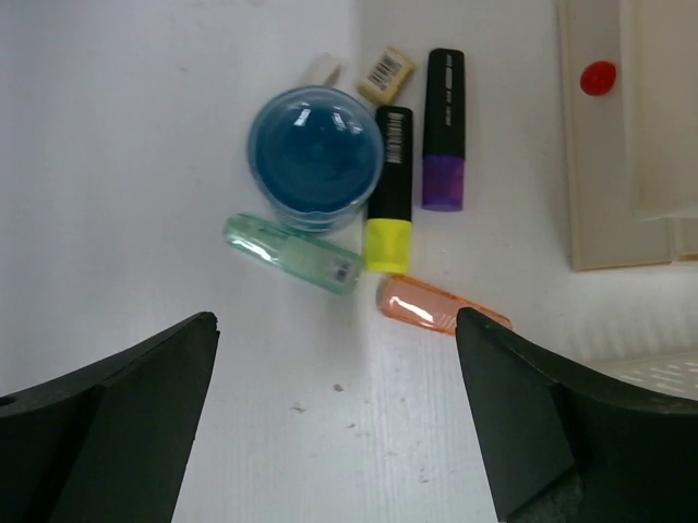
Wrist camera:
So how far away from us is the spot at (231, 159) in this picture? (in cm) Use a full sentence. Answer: The camera is separated from the spot at (231, 159) by 26.8 centimetres.
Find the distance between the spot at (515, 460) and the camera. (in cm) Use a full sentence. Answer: The range from the camera to the spot at (515, 460) is 9.9 centimetres.
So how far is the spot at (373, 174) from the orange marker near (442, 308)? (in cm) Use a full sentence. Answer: The distance from the spot at (373, 174) to the orange marker near (442, 308) is 10.0 centimetres.
